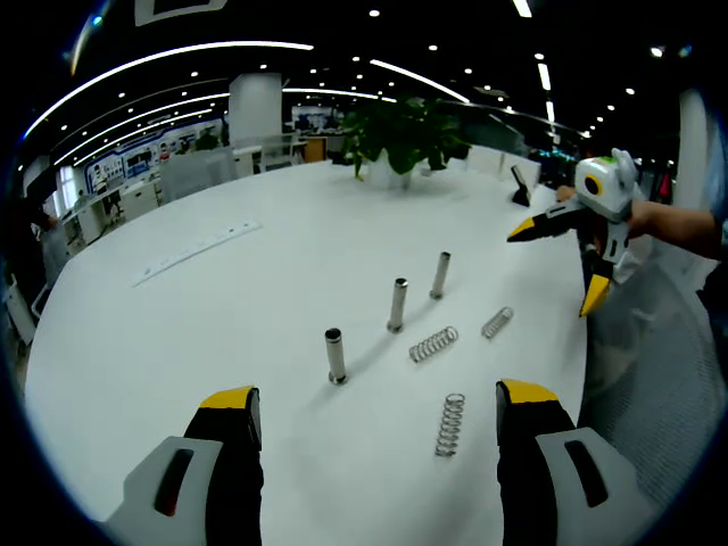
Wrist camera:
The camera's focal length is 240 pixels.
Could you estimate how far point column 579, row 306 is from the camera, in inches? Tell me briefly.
Point column 579, row 306 sits about 11.0 inches away.
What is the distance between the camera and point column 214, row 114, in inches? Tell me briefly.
The camera is 146.0 inches from point column 214, row 114.
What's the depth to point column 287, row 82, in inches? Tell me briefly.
About 161.0 inches from the camera.
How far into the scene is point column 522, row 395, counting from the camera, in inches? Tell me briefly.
It's roughly 3.1 inches from the lens.
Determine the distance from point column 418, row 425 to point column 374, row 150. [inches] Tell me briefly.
roughly 25.7 inches
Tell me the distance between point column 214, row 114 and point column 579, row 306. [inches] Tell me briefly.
It's about 256.1 inches.
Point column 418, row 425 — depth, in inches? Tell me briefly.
Its depth is about 6.3 inches.
